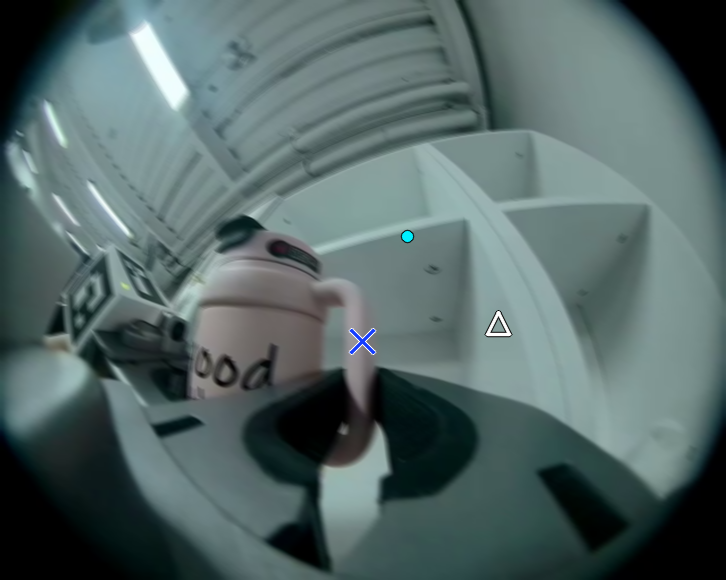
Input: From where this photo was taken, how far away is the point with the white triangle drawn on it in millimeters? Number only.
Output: 98
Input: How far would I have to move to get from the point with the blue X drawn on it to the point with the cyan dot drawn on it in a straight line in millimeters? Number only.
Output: 91
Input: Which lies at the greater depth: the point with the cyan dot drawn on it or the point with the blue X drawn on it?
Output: point with the cyan dot drawn on it
